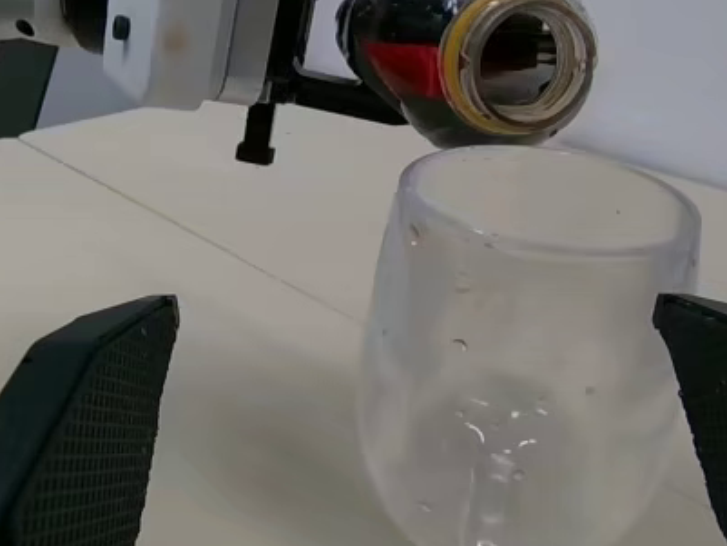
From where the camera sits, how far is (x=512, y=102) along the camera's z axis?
0.15m

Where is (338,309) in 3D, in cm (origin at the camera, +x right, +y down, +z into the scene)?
(-1.6, 2.1, 43.1)

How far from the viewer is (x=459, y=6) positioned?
0.492 ft

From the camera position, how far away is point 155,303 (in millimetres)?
96

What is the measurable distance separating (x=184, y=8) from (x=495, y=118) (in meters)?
0.07

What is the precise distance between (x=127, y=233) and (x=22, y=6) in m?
0.32

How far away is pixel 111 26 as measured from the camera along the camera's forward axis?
6.58 inches

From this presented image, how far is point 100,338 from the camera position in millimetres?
78

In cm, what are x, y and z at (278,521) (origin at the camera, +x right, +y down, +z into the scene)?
(-3.4, 9.8, 28.7)

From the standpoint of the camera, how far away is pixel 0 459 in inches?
2.39

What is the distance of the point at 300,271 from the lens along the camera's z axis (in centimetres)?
46.9

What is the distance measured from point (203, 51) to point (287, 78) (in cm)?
3.4

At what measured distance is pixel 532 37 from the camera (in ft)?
0.50

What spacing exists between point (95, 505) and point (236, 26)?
12.4 centimetres

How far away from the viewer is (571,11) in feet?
0.48

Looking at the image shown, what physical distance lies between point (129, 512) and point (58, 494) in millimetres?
21

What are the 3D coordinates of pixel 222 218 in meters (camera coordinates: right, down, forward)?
(-0.105, -0.041, 0.529)
